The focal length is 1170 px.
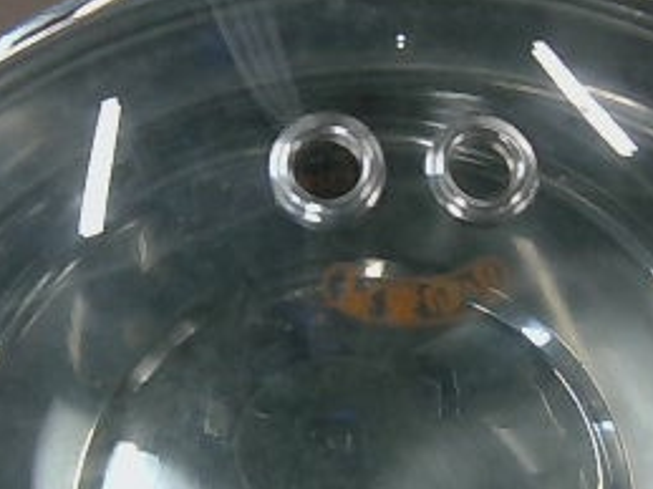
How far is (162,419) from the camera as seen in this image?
0.240 metres

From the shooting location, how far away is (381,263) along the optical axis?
24.5 centimetres

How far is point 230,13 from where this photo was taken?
18.7 centimetres

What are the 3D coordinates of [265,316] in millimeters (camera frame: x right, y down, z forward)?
(-12, 15, 241)

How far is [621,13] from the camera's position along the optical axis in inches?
7.02

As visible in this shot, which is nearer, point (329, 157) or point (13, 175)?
point (13, 175)

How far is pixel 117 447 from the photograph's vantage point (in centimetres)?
23.9

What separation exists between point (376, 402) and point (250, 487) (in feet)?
0.110

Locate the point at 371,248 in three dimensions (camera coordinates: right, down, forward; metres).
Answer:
(0.009, 0.001, 0.241)

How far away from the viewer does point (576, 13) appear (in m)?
0.181

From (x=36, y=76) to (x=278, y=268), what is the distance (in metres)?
0.070

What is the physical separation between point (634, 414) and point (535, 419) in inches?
0.85

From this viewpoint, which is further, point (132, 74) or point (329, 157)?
point (329, 157)

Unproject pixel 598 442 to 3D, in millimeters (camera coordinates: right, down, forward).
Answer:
(60, 44, 254)

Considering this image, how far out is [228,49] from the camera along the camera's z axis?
0.192 meters

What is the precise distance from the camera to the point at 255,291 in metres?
0.238

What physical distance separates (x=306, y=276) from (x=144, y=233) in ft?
0.122

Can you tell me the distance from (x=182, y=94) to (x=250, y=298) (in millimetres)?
55

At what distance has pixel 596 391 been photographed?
0.827 feet

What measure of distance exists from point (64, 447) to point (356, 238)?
7.3 cm
